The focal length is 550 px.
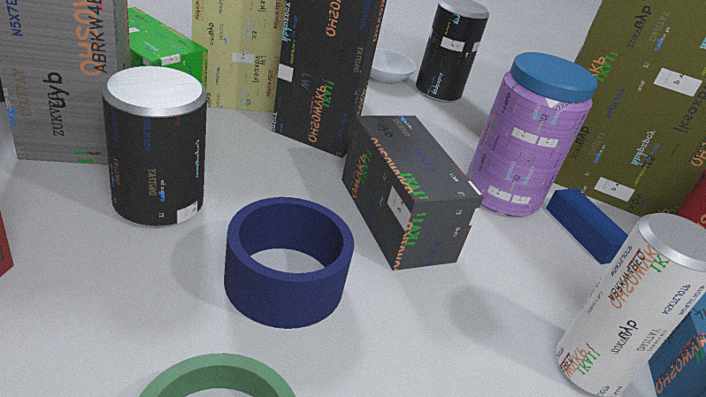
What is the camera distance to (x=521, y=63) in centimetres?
49.8

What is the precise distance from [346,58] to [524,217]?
23.9cm

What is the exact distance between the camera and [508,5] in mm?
1209

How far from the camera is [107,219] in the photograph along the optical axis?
444 mm

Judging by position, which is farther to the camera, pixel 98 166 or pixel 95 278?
pixel 98 166

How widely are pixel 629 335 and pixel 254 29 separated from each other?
442 mm

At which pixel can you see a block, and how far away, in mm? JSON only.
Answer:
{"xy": [587, 224], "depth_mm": 534}

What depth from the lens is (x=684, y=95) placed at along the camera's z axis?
0.532m

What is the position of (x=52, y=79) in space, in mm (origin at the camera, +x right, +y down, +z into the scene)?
(-242, -96, 444)

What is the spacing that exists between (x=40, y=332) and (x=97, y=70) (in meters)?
0.212

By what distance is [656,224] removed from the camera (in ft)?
1.122

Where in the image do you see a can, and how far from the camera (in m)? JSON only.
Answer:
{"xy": [451, 49], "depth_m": 0.700}

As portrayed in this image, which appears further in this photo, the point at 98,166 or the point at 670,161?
the point at 670,161

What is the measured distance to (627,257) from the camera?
34.7 cm

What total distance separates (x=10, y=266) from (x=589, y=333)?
1.329ft

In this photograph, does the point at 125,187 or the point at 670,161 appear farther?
the point at 670,161

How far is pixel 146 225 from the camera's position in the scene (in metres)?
0.440

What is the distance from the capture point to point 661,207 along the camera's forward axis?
23.31 inches

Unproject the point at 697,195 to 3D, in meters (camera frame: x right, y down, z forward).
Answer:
(0.300, -0.002, 0.481)
